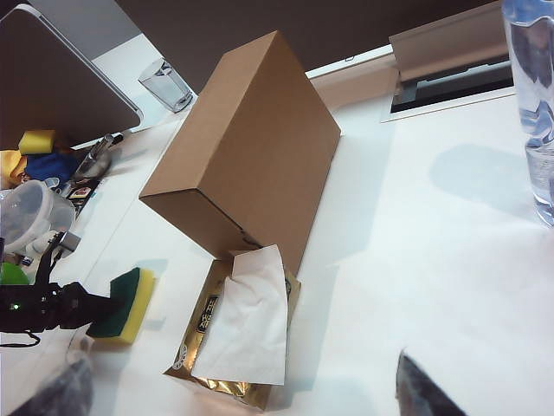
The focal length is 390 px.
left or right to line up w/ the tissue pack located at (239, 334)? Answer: left
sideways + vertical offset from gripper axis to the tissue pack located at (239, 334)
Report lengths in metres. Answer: 0.036 to the left, 0.219 down
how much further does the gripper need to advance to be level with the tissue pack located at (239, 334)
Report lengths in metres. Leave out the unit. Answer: 0.195
